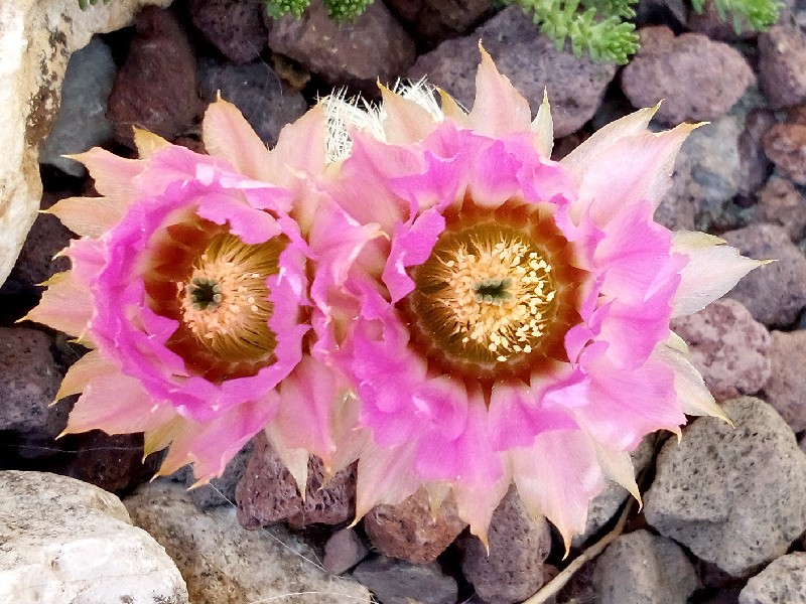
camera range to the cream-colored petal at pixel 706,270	18.7 centimeters
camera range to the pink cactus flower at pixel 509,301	18.2 centimeters
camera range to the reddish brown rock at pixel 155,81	24.8 centimeters
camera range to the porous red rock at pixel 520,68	25.1 centimeters
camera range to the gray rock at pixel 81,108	25.1 centimeters
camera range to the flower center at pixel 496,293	18.0 centimeters
